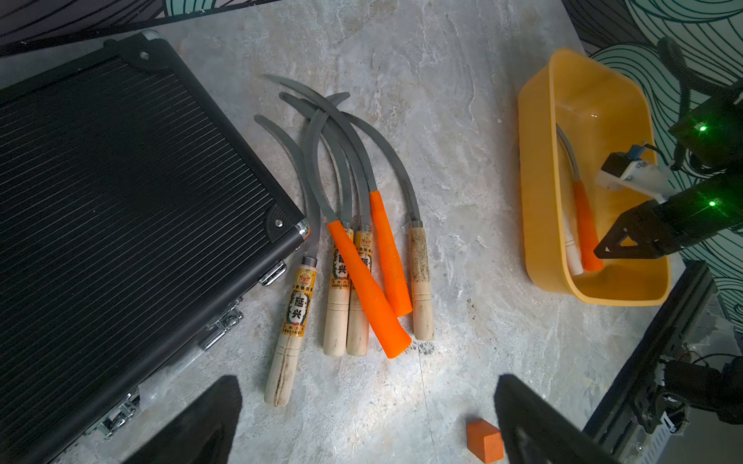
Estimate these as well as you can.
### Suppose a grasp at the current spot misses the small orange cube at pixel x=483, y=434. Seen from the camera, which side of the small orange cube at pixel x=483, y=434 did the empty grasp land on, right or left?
left

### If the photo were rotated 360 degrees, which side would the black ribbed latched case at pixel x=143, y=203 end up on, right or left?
left

